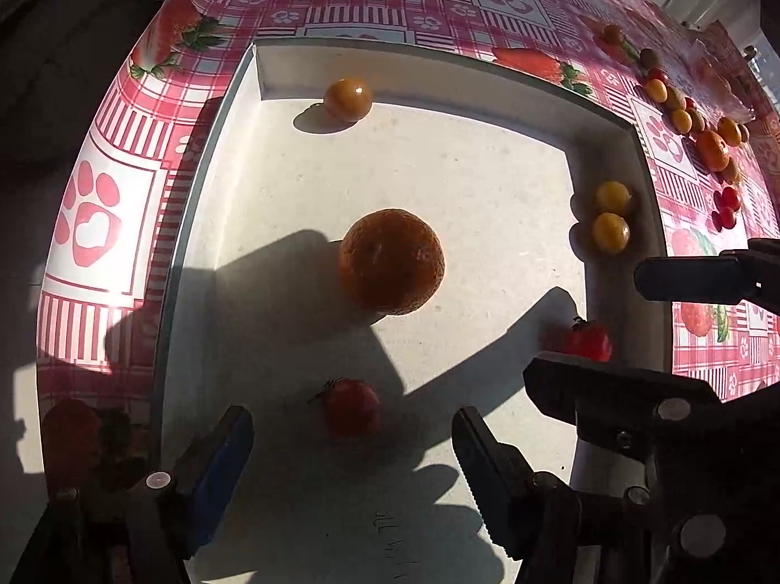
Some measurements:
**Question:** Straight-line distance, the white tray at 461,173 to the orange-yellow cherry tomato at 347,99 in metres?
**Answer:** ~0.064 m

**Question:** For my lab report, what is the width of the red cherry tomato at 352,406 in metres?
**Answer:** ~0.020 m

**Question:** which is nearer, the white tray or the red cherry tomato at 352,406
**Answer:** the red cherry tomato

